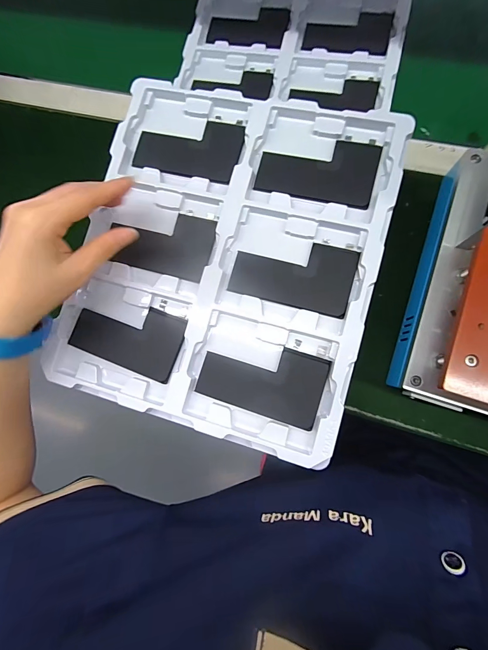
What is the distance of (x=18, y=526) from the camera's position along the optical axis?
0.247 metres

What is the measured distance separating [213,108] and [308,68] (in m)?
0.182

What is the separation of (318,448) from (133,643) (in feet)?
0.537

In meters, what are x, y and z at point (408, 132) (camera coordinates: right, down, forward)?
(0.145, -0.170, 0.271)

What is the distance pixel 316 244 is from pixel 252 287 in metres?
0.070

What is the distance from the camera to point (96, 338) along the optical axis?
302 millimetres

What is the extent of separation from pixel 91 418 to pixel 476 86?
860 mm

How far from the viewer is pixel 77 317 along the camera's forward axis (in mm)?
302

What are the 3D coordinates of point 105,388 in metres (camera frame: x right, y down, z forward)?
(-0.129, 0.059, 0.285)

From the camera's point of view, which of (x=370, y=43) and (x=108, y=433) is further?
(x=108, y=433)

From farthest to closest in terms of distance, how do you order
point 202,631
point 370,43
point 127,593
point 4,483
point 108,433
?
1. point 108,433
2. point 370,43
3. point 4,483
4. point 127,593
5. point 202,631

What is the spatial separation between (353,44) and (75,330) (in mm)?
489

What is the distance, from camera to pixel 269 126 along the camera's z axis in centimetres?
29.9

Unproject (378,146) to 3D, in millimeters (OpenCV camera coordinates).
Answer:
(125, -165, 285)

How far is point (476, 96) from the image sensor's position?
0.371 meters

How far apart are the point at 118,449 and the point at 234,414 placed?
0.581 meters

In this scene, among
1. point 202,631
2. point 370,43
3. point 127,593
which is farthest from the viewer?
point 370,43

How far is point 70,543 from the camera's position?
23.0cm

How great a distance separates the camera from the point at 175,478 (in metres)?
0.783

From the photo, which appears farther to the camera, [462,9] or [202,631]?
[462,9]

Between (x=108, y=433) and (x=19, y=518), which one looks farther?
(x=108, y=433)

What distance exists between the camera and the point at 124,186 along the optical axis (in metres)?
0.250

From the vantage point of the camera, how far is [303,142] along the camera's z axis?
0.294 meters
